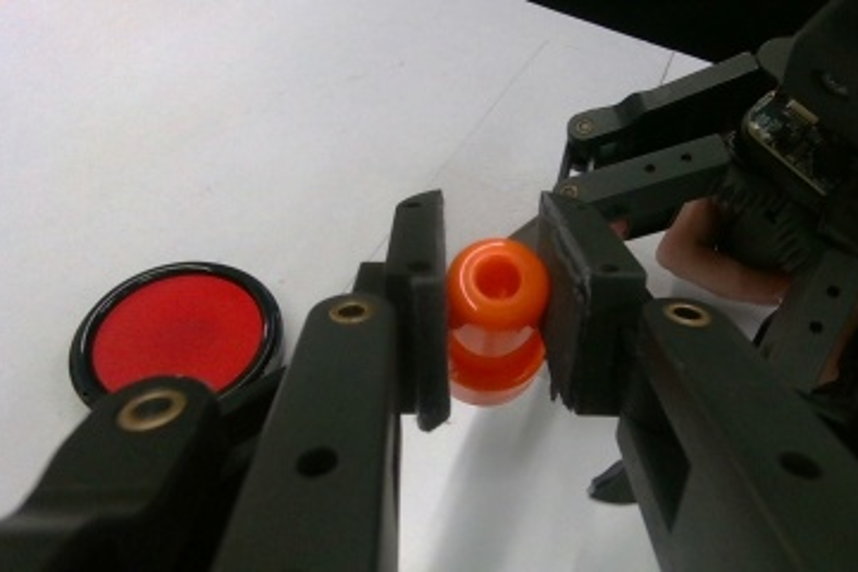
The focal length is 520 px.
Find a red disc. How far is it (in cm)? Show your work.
Pixel: (182, 327)
Endpoints: (99, 331), (261, 334)
Size in pixels = sqrt((261 - 99)^2 + (334 - 331)^2) = 162 px
Real size: about 5.4 cm
Distance from the camera = focal length * real size / size in pixels = 520 * 5.4 / 162 = 17.3 cm
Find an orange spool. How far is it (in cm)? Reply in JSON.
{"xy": [499, 282], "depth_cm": 10.6}
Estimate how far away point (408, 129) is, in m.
0.30
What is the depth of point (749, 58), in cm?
14.5
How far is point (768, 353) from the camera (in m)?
0.13
